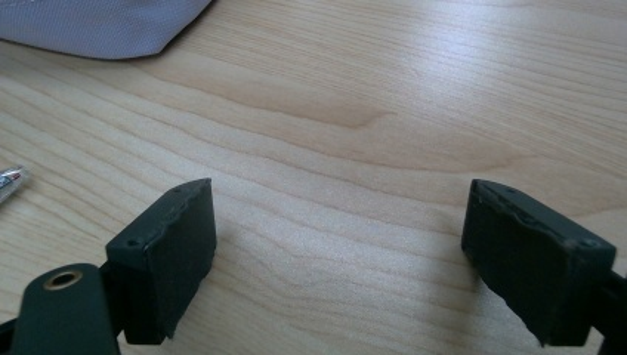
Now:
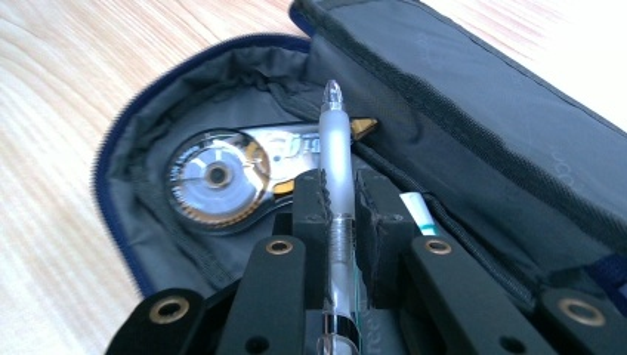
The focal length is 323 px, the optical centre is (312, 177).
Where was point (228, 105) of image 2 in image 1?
out of view
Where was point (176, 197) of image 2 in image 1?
out of view
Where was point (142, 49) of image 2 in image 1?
out of view
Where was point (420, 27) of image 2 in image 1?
out of view
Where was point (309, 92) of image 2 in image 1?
out of view
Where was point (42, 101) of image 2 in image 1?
out of view
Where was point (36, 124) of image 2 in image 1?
out of view
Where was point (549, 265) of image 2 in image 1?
out of view
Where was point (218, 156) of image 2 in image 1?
out of view
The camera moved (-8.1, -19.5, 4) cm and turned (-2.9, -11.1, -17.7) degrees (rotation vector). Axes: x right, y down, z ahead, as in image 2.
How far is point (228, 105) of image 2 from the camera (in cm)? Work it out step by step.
In image 1: out of view, so can't triangulate
Depth by eye ≈ 17.7 cm
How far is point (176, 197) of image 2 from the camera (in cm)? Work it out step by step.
In image 1: out of view, so can't triangulate
Depth by eye ≈ 14.2 cm
